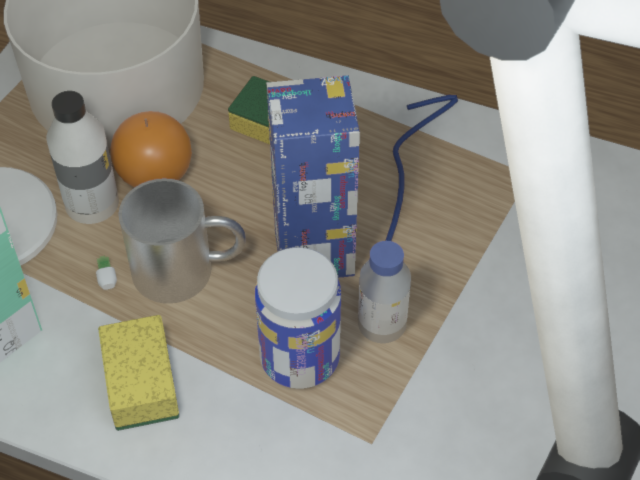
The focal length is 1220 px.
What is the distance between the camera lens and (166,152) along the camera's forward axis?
121.4 centimetres

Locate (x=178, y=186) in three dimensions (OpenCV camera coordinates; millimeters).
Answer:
(-133, -50, 1155)

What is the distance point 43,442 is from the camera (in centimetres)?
109.3

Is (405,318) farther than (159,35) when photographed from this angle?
No

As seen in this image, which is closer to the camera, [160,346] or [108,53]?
[160,346]

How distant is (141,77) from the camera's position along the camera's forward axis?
4.027 ft

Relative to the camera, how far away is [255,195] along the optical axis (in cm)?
126.2

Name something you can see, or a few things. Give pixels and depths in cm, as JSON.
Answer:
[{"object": "plug", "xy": [105, 273], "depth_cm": 118.8}, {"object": "bottle", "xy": [81, 160], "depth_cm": 116.4}]

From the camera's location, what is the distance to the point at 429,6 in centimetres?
252.6

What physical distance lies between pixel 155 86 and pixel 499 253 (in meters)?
0.387

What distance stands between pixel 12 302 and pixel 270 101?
0.297 metres

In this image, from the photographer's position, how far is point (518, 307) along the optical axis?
3.867ft

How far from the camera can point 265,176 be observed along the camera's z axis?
1.278 m

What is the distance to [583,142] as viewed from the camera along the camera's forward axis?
64.8 centimetres

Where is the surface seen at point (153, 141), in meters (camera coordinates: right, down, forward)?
(-0.165, -0.097, 1.211)

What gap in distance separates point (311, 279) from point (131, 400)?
193 mm

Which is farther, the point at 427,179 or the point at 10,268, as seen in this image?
the point at 427,179

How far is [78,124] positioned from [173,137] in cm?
11.0
